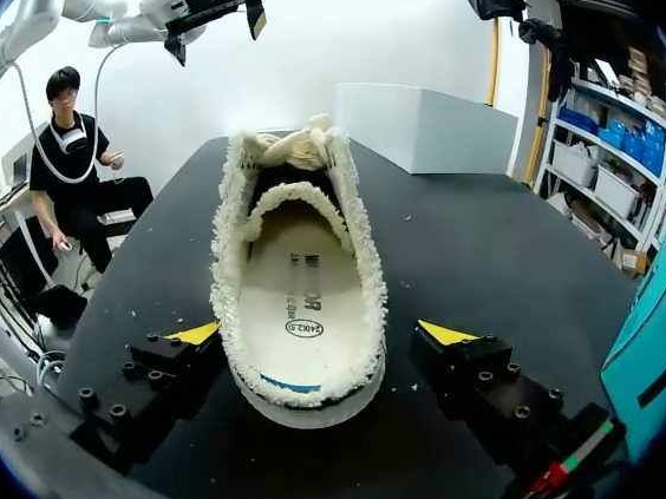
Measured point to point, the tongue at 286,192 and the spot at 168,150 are 171.0 centimeters apart.
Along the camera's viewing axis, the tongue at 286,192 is 12.7 centimeters out.
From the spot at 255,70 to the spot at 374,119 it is 119.8 centimeters.
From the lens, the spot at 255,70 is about 114.4 centimeters away.
